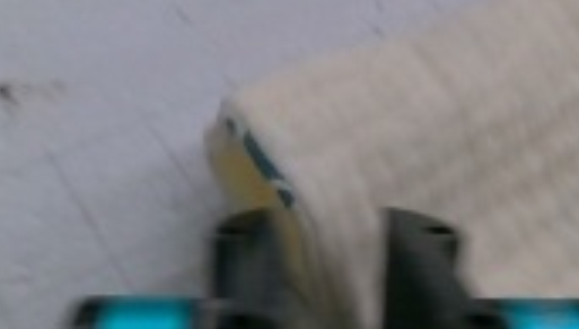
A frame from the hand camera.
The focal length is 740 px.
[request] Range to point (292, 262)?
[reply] 10.6 centimeters from the camera.
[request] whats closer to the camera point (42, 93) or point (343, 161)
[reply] It's point (343, 161).
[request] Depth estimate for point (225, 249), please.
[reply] Roughly 8.7 centimeters from the viewpoint.
